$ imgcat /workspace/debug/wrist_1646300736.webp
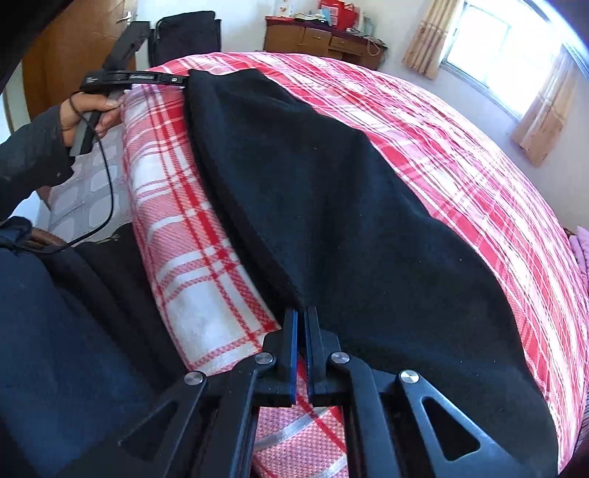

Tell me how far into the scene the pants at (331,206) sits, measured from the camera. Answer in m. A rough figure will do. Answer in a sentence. The pants at (331,206) sit 0.16 metres from the camera.
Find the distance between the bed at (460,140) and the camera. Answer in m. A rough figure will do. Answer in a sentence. The depth of the bed at (460,140) is 0.43 metres.
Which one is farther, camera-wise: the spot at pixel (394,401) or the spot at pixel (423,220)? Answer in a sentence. Comparing the spot at pixel (423,220) and the spot at pixel (394,401), the more distant object is the spot at pixel (423,220).
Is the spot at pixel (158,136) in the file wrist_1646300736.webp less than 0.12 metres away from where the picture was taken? no
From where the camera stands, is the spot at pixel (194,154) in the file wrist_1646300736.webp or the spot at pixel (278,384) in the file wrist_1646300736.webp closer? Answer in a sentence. Comparing the spot at pixel (194,154) in the file wrist_1646300736.webp with the spot at pixel (278,384) in the file wrist_1646300736.webp, the nearer to the camera is the spot at pixel (278,384) in the file wrist_1646300736.webp.
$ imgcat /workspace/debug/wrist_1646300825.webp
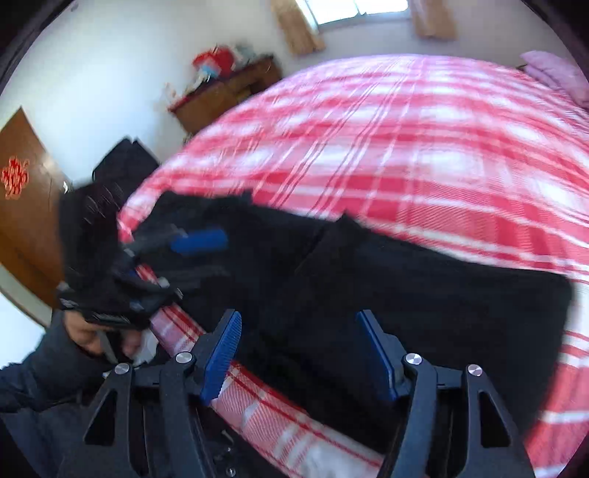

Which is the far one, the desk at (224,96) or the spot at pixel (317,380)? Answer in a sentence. Between the desk at (224,96) and the spot at pixel (317,380), the greater distance from the camera belongs to the desk at (224,96).
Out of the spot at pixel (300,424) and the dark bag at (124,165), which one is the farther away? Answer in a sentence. Measured from the camera, the farther of the spot at pixel (300,424) and the dark bag at (124,165) is the dark bag at (124,165).
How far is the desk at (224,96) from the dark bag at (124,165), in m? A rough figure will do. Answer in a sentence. The segment joining the desk at (224,96) and the dark bag at (124,165) has a length of 1.08 metres.
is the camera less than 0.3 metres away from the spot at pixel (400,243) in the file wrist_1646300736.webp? yes
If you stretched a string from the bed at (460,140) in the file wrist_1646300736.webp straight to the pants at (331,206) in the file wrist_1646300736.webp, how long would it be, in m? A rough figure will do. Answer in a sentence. The segment joining the bed at (460,140) in the file wrist_1646300736.webp and the pants at (331,206) in the file wrist_1646300736.webp has a length of 0.56 metres.
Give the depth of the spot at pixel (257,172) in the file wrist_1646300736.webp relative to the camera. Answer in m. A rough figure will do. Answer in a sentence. Along the camera's viewing axis, the spot at pixel (257,172) in the file wrist_1646300736.webp is 0.17 metres out.
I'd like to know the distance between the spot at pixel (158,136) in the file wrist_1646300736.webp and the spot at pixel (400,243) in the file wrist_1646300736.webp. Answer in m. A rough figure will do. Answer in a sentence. The distance of the spot at pixel (158,136) in the file wrist_1646300736.webp from the spot at pixel (400,243) in the file wrist_1646300736.webp is about 0.26 metres.
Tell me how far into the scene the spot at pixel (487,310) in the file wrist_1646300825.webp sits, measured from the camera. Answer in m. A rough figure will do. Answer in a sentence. The spot at pixel (487,310) in the file wrist_1646300825.webp lies at roughly 0.11 metres from the camera.
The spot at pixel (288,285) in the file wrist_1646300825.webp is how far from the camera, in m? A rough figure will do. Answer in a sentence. The picture puts the spot at pixel (288,285) in the file wrist_1646300825.webp at a depth of 0.19 metres.
